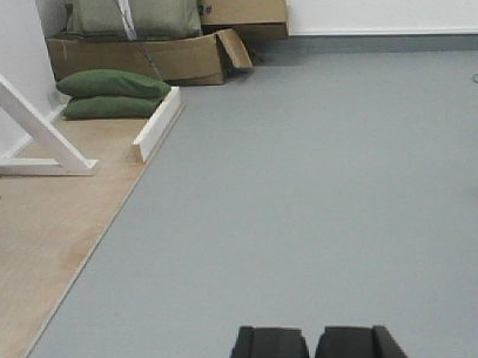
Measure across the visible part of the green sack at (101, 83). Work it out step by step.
Actual size ≈ 48.5 cm
Opposite edges: (56, 83), (168, 84)
Apparent size = √((168 - 56)² + (84 - 83)²) = 112 px
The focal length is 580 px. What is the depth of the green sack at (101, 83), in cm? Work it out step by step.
Distance from the camera = focal length × actual size / apparent size = 580 × 48.5 / 112 = 251.2 cm
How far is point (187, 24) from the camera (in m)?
2.915
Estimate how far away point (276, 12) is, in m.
3.148
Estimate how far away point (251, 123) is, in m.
2.619
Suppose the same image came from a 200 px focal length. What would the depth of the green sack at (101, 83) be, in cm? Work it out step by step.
Distance from the camera = focal length × actual size / apparent size = 200 × 48.5 / 112 = 86.6 cm
